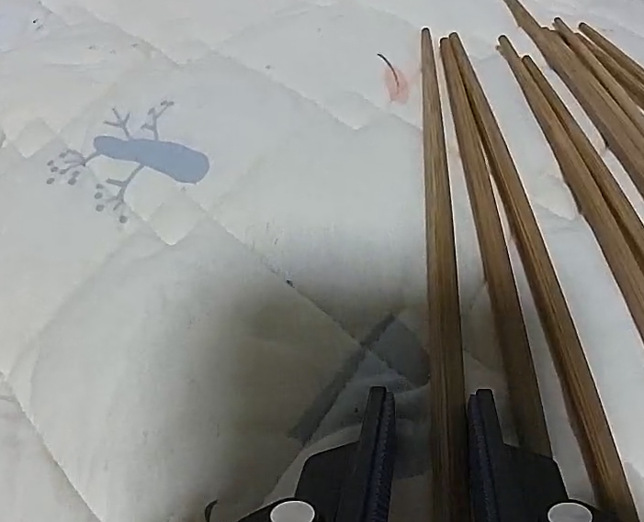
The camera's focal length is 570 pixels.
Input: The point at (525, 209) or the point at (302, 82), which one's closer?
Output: The point at (525, 209).
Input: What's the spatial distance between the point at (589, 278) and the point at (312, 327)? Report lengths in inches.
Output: 3.1 inches.
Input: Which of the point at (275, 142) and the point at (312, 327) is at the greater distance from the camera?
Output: The point at (275, 142).
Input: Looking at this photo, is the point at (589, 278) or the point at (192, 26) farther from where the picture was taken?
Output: The point at (192, 26).
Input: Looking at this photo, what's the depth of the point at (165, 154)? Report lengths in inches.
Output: 7.1 inches.
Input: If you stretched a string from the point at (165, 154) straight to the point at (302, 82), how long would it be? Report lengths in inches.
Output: 2.4 inches.
